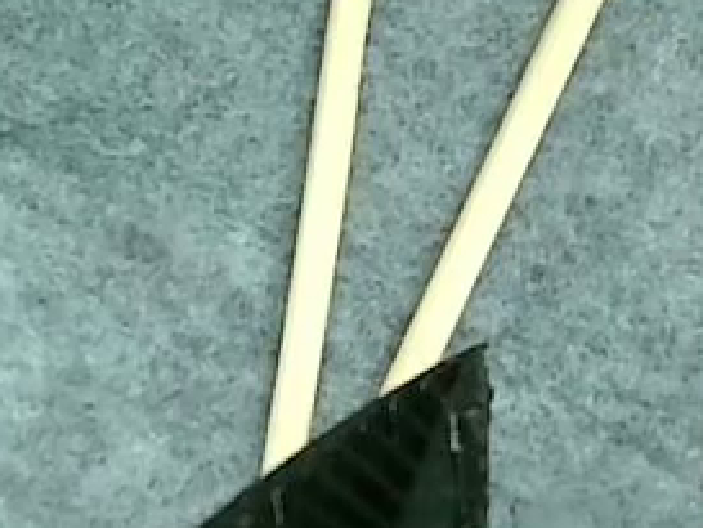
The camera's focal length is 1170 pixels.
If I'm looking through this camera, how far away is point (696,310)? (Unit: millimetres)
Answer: 153 millimetres
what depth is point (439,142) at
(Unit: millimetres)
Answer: 156 millimetres
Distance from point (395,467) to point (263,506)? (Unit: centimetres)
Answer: 1.4 centimetres
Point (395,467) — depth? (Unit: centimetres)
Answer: 11.4 centimetres
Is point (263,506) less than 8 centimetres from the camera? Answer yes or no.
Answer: no
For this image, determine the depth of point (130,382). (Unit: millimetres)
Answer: 163 millimetres
